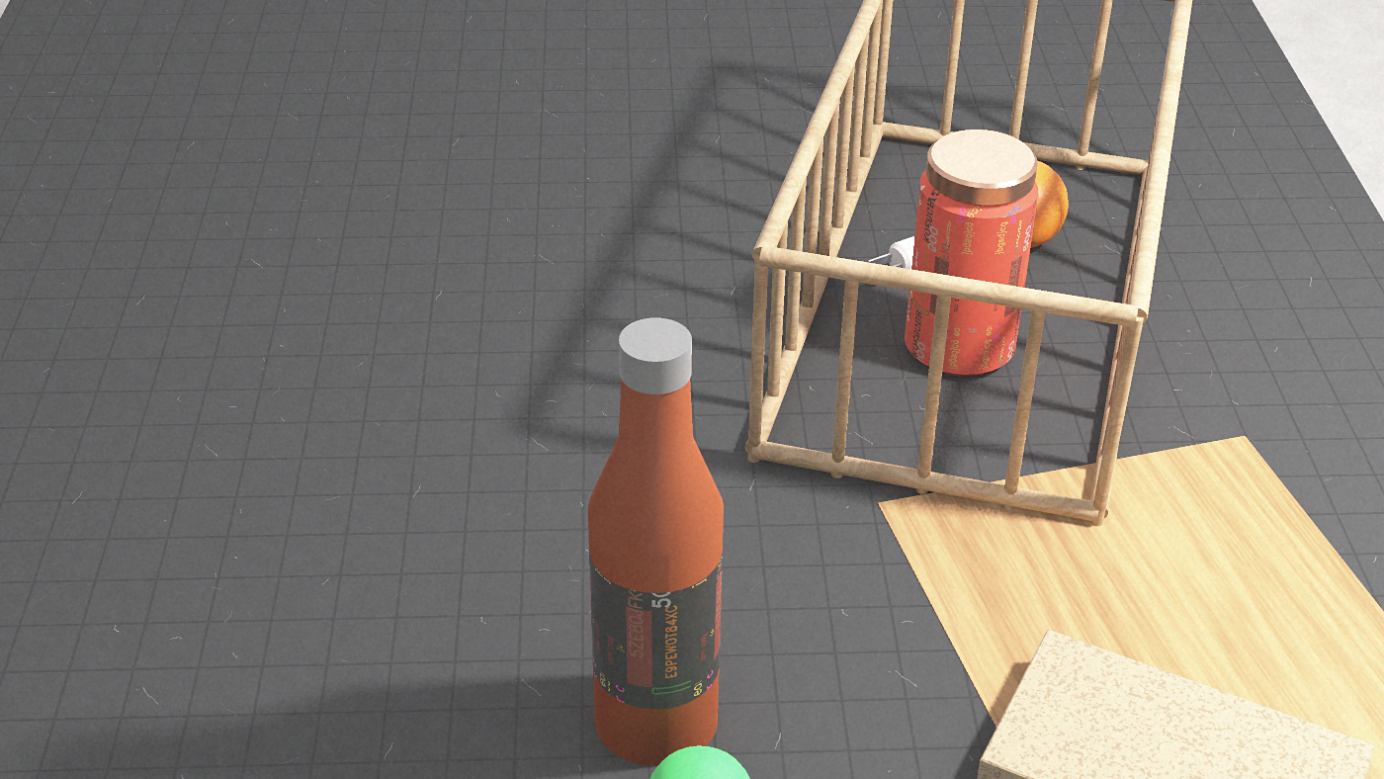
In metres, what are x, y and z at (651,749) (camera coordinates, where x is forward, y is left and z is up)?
(0.884, 0.019, -0.170)

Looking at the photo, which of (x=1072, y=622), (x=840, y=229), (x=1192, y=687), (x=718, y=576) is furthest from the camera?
(x=840, y=229)

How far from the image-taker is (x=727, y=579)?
0.991 meters

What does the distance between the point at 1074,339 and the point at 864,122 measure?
0.229 meters

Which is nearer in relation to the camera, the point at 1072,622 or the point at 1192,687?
the point at 1192,687

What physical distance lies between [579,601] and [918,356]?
0.279 meters

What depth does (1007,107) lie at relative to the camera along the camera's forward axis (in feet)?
4.532

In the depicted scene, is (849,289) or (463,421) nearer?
(849,289)

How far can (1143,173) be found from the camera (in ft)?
4.246

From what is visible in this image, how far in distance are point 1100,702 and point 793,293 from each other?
32.1 cm

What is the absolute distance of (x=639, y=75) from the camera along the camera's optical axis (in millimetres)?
1413

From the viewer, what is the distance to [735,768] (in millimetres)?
835

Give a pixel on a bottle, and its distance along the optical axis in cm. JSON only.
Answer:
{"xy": [655, 560], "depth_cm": 80.8}

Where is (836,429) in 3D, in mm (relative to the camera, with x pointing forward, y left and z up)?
(1034, -80, -22)

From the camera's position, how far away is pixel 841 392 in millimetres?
1017

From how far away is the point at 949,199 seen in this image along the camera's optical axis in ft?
3.469

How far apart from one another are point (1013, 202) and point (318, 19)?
0.662m

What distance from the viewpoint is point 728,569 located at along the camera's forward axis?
39.23 inches
